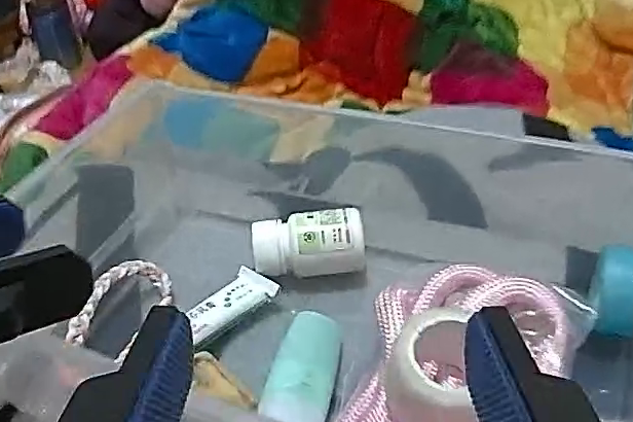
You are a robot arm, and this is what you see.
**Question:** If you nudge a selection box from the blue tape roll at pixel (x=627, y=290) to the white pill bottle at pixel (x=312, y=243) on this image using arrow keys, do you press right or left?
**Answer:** left

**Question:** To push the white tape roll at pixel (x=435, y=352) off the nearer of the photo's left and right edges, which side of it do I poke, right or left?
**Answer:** left

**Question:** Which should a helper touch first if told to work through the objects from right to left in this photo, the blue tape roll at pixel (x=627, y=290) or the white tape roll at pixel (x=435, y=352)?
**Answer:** the blue tape roll

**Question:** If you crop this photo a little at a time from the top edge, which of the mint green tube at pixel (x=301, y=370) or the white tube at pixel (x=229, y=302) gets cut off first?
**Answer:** the white tube

